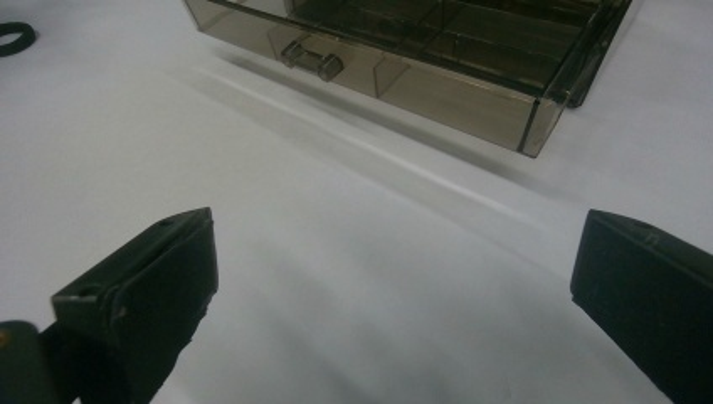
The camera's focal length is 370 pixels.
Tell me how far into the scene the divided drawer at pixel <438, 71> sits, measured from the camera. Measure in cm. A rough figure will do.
15 cm.

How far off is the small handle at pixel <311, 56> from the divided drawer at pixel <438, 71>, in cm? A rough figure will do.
7 cm.

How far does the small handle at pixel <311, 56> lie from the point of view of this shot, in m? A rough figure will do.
0.18 m.

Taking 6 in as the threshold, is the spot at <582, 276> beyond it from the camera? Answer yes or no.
No.

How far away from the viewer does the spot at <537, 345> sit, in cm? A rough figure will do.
13 cm.

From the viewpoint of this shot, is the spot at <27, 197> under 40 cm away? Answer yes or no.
Yes.

